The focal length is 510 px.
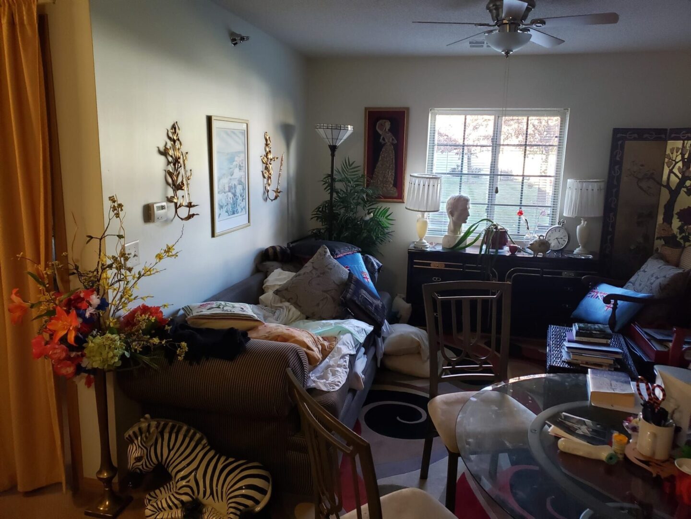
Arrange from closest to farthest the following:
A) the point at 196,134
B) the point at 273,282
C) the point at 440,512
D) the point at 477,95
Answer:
the point at 440,512 → the point at 196,134 → the point at 273,282 → the point at 477,95

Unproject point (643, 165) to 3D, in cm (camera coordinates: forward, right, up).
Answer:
(418, 245, 78)

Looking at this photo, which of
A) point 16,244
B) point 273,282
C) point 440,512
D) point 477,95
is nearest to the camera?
point 440,512

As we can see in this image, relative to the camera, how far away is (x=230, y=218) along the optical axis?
335 cm

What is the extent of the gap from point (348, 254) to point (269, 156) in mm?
970

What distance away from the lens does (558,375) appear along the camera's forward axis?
227 centimetres

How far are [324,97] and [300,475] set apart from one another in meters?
3.57

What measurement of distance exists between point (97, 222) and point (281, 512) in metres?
1.49

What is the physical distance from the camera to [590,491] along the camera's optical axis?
56.1 inches

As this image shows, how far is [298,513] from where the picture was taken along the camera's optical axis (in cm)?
223

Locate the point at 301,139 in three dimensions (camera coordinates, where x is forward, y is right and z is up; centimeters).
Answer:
(476, -41, 113)

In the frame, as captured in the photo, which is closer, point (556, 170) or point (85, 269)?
point (85, 269)

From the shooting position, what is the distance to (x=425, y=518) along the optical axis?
5.13 ft

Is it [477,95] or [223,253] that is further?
[477,95]

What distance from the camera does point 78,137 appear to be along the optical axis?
2.10 m

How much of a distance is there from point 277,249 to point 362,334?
1.17 meters

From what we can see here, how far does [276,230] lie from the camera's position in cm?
424

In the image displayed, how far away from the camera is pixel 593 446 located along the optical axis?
161 centimetres

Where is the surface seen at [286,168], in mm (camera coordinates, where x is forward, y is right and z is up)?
(4387, -507, 785)

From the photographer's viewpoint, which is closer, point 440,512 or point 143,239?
point 440,512

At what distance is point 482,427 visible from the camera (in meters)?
1.80

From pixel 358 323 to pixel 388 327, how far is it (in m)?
0.59

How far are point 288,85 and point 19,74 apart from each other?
2.50 meters
